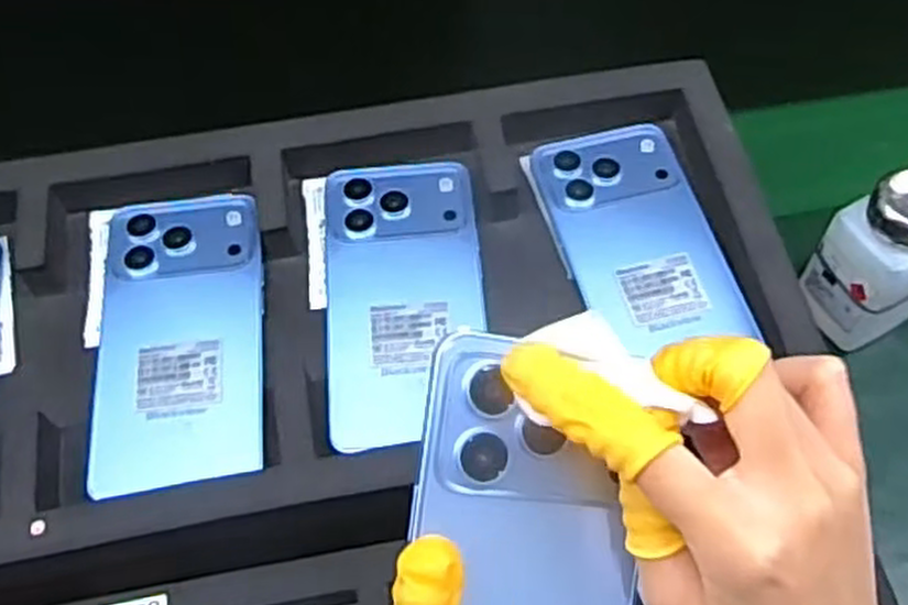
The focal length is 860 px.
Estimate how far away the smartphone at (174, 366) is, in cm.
41.2
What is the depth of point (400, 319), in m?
0.420
